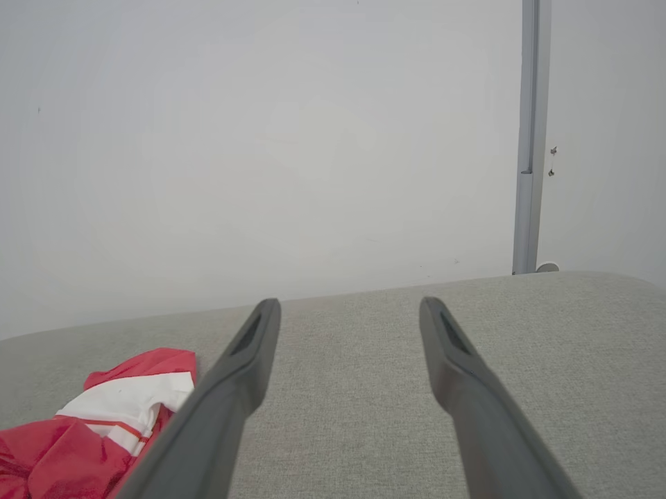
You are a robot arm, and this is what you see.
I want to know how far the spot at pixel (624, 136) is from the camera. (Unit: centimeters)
around 58.5 centimeters
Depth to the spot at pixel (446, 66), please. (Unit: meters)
around 0.526 meters
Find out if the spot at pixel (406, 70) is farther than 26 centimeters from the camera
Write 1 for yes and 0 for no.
1
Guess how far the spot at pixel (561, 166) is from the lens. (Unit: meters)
around 0.610 meters
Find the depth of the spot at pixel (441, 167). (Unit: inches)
around 22.9 inches
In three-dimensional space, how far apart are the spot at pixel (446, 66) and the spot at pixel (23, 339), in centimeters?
around 81.8 centimeters
